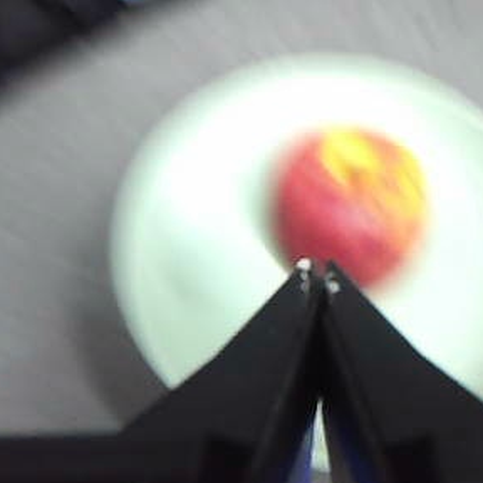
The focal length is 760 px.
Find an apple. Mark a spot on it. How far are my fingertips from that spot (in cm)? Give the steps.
Where the fingertips would meet: at (317, 287), depth ≈ 13.3 cm
Apple: at (351, 203), depth ≈ 34.2 cm
Forward = object depth - fingertip depth = 34.2 - 13.3 = 20.9 cm
Right of the fingertips ≈ 1.5 cm
Down from the fingertips ≈ 0.5 cm
Total distance = sqrt(forward^2 + right^2 + down^2) = sqrt(20.9^2 + 1.5^2 + 0.5^2) = 21.0 cm
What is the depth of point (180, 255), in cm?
36.3
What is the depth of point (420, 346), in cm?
34.1
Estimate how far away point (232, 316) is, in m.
0.35
